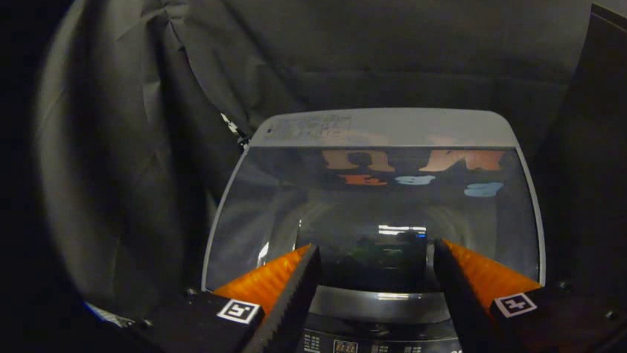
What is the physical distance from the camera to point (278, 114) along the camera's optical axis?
755 millimetres

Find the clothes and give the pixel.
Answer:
(380,249)

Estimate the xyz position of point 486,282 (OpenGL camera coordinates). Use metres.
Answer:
(0.077, -0.064, -0.083)

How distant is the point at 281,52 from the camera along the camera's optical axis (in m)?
0.562

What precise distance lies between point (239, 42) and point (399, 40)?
0.441 metres

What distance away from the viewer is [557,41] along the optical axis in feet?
0.731

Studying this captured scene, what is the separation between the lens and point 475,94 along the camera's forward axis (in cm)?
46.4

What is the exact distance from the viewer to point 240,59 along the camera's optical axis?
0.603 m

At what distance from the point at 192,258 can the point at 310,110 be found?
724mm

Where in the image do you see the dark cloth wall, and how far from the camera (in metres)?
[354, 40], 0.466 metres

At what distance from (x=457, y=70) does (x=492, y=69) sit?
0.090 m

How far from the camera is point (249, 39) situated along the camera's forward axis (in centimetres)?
54.9

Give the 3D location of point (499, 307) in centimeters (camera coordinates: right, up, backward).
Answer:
(6.4, -6.3, -5.7)

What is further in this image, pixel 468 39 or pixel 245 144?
pixel 245 144

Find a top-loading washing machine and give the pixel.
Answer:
(376, 323)

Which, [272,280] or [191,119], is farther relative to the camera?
[191,119]

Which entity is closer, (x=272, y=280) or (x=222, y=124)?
(x=272, y=280)

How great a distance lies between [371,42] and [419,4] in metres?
0.157

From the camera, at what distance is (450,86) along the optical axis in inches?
18.67

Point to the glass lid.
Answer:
[376,204]

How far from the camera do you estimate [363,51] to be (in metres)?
0.483
